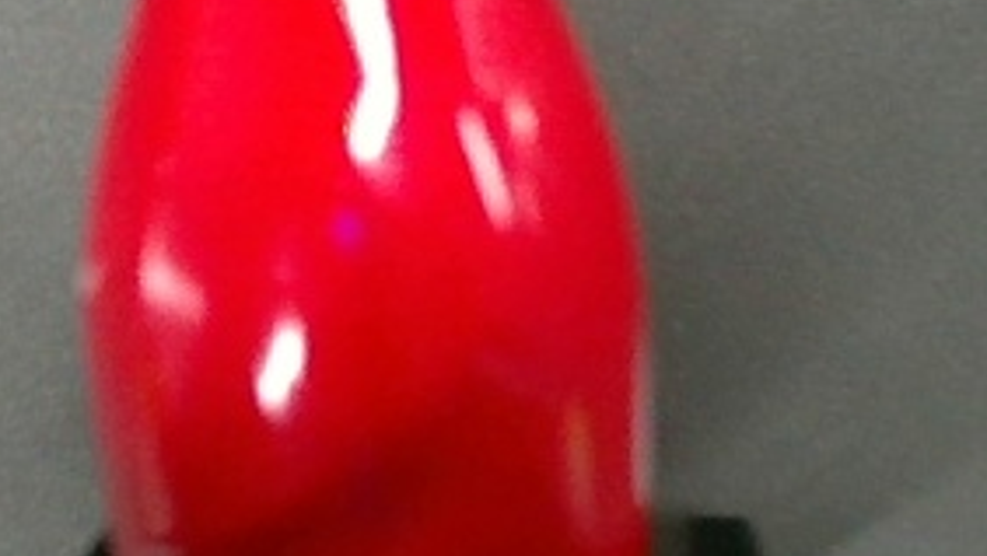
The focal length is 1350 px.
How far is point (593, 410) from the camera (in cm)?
12.5
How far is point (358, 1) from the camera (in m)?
0.116
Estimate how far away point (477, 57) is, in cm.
11.9
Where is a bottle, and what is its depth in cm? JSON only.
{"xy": [362, 295], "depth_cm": 11.3}
